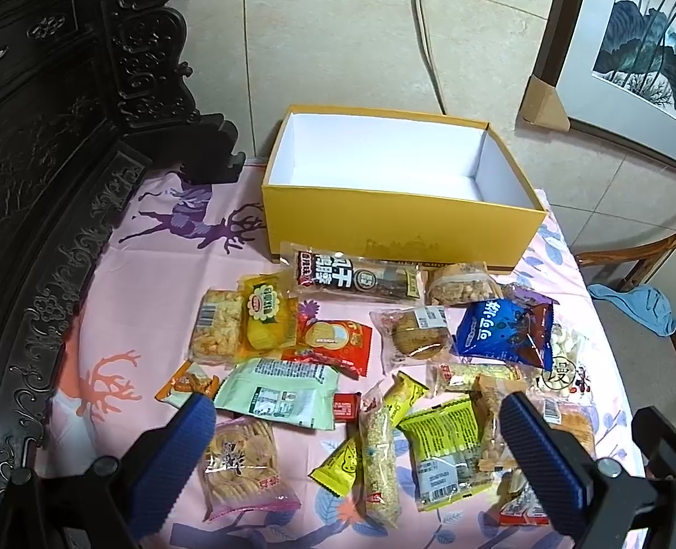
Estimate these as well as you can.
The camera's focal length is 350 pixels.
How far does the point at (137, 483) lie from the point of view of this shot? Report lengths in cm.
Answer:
Somewhere near 6.1 cm.
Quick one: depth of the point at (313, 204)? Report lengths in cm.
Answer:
The depth is 36.0 cm.
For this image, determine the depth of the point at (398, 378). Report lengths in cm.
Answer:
I'd say 33.7 cm.
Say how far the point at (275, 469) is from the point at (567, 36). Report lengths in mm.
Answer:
It's about 691 mm.
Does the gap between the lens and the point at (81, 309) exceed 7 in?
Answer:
yep
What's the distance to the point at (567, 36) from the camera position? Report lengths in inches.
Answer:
Looks like 14.1 in.
